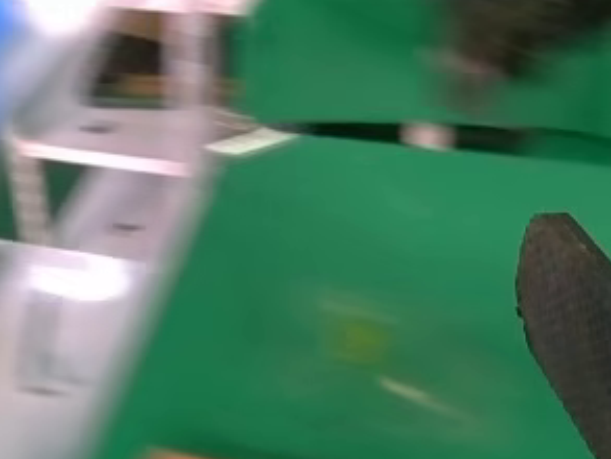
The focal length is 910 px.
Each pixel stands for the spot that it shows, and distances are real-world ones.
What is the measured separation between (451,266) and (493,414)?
159 millimetres

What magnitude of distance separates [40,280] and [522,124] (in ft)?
2.593

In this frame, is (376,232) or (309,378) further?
(376,232)

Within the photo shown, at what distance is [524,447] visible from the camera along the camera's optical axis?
63.3 cm

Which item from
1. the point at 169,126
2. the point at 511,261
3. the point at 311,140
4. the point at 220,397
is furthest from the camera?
the point at 169,126

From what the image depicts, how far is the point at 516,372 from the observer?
0.685 m

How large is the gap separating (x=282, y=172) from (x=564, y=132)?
0.641 meters

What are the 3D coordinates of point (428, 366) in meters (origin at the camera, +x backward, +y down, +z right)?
(-0.685, 0.098, 0.086)

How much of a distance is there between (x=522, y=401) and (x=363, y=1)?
78.6cm

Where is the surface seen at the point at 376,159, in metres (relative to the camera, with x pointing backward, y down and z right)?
(-0.904, -0.069, 0.065)

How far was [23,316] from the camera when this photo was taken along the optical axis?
2.821 ft

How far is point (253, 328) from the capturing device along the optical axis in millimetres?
705

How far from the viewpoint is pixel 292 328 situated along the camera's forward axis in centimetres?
70.8

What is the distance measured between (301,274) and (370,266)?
5.9cm

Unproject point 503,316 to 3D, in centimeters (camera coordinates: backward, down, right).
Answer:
(-73.3, 6.6, 14.8)

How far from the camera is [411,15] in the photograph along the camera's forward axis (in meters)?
1.314

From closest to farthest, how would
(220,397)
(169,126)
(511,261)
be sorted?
1. (220,397)
2. (511,261)
3. (169,126)

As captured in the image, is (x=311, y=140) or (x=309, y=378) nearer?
(x=309, y=378)

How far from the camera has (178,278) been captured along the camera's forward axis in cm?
74.7

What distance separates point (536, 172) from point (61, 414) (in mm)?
492

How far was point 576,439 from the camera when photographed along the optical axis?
64.1 centimetres

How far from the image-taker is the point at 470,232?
0.814 m

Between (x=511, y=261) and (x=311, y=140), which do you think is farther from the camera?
(x=311, y=140)
